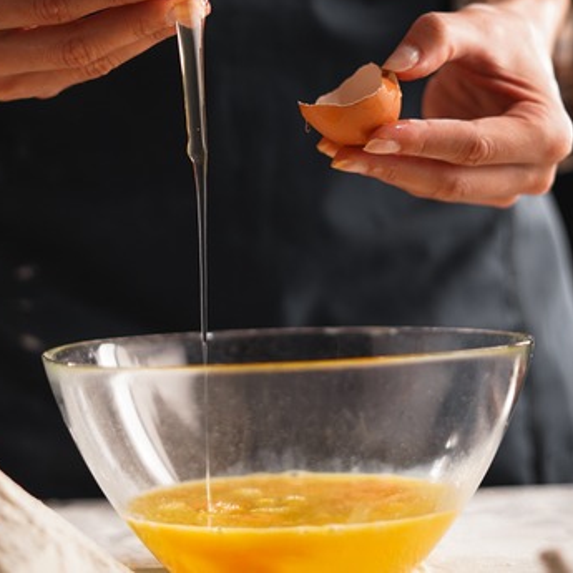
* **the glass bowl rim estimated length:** 20.8 cm.
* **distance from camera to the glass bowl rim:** 98.9 cm.
